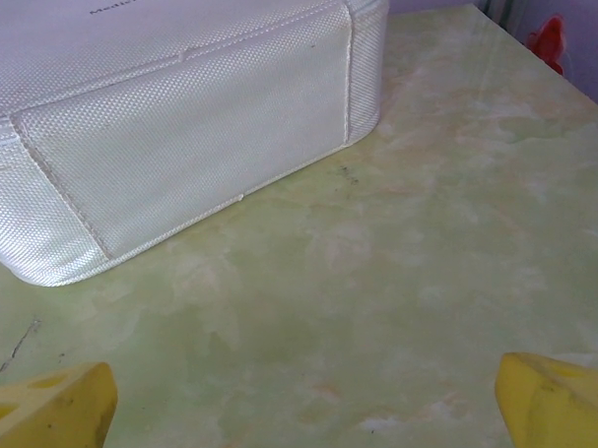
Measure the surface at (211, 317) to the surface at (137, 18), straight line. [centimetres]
Approx. 15.4 cm
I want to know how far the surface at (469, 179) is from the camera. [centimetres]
Approx. 22.8 cm
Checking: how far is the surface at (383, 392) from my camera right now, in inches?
Approx. 6.0 in
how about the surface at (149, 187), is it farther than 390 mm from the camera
No
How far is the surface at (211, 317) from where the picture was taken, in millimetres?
Approx. 180 mm
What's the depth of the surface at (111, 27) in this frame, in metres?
Approx. 0.186 m
